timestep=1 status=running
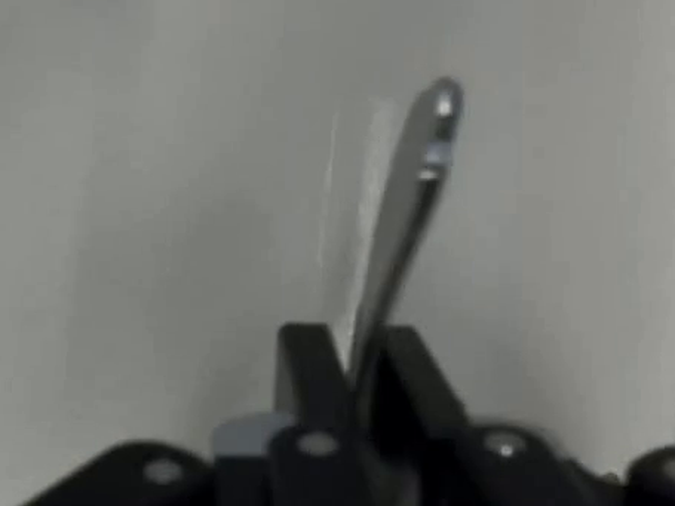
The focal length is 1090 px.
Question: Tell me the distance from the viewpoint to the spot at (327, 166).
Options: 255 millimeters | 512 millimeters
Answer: 255 millimeters

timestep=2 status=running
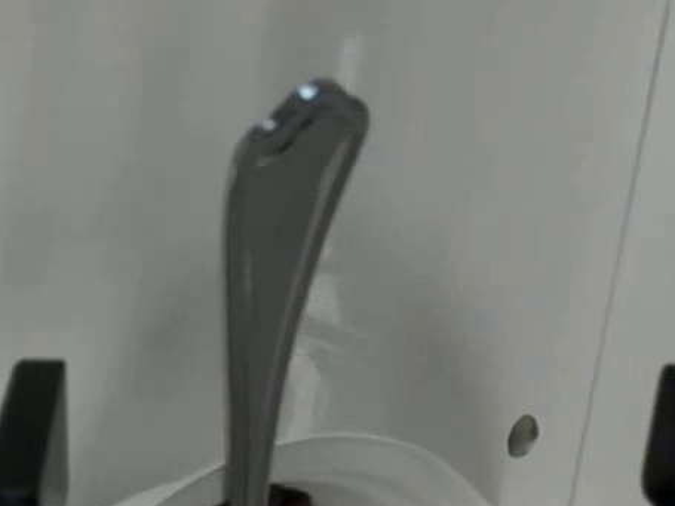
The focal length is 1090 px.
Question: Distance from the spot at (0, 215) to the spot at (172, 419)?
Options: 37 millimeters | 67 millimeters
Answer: 67 millimeters

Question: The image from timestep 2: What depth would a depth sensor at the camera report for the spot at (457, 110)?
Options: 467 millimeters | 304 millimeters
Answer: 304 millimeters

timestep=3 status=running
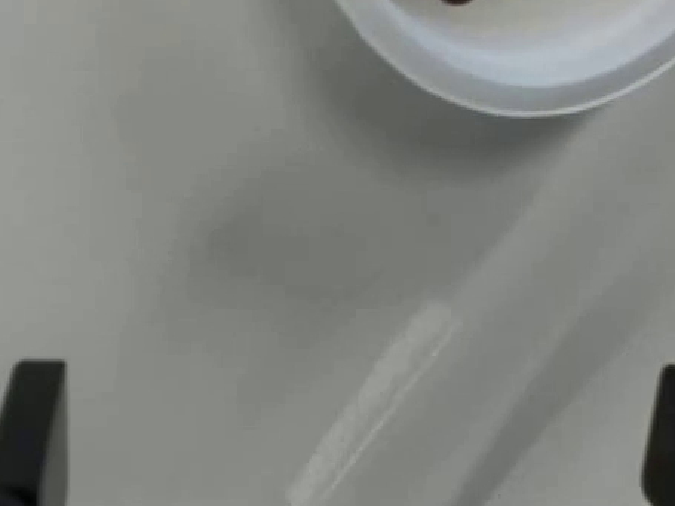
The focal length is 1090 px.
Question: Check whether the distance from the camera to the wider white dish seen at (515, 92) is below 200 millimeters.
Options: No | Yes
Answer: No

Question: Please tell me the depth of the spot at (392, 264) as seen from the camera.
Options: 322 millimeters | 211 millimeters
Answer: 322 millimeters

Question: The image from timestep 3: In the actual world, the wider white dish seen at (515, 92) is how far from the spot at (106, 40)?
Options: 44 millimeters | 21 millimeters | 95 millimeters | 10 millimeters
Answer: 95 millimeters

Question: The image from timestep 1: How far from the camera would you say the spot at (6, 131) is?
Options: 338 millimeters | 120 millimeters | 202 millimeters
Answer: 202 millimeters

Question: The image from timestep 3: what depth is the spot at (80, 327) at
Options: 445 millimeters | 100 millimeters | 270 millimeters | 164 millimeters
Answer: 270 millimeters

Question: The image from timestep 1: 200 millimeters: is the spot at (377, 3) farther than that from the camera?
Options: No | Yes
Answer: Yes

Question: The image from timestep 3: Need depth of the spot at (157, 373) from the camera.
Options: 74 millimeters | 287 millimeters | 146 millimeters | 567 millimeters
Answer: 287 millimeters

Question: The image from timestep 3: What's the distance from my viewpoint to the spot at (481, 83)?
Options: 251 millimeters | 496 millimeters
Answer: 251 millimeters

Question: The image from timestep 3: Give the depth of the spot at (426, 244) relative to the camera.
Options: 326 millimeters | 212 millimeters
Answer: 326 millimeters

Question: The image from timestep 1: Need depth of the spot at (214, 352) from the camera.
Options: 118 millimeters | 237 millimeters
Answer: 237 millimeters

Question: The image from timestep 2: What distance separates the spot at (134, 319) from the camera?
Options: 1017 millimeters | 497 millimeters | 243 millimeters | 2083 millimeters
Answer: 243 millimeters

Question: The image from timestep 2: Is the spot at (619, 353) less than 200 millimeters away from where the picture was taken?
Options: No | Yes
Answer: No

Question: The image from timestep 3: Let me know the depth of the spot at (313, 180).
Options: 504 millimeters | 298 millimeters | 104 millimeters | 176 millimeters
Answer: 298 millimeters

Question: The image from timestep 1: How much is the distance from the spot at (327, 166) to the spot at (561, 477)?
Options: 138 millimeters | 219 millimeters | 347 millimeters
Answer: 138 millimeters

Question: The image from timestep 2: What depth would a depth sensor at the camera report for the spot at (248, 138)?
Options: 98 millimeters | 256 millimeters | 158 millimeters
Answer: 256 millimeters

